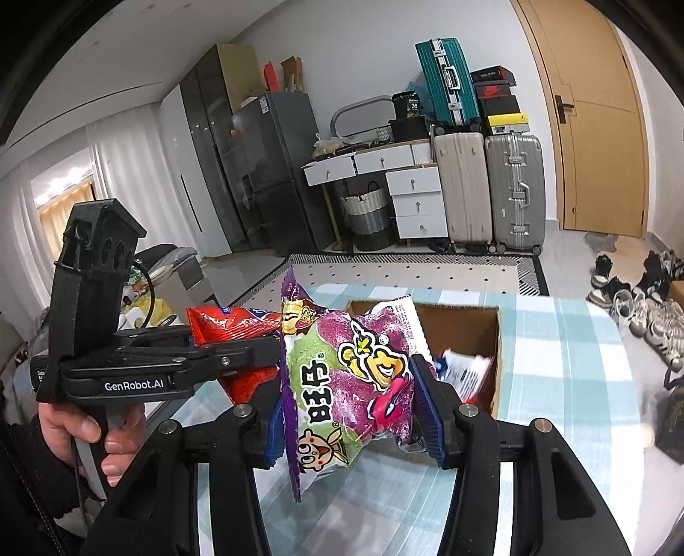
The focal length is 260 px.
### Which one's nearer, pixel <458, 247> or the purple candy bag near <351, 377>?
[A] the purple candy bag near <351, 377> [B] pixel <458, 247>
[A] the purple candy bag near <351, 377>

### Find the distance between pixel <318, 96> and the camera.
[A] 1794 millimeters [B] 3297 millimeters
[A] 1794 millimeters

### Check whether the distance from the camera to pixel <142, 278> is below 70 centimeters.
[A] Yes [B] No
[B] No

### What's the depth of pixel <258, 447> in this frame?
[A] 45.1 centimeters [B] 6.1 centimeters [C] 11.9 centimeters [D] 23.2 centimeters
[B] 6.1 centimeters

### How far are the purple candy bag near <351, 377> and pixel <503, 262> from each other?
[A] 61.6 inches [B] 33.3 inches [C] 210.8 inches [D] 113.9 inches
[A] 61.6 inches

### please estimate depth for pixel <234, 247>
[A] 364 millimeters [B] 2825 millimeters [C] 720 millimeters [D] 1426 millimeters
[B] 2825 millimeters

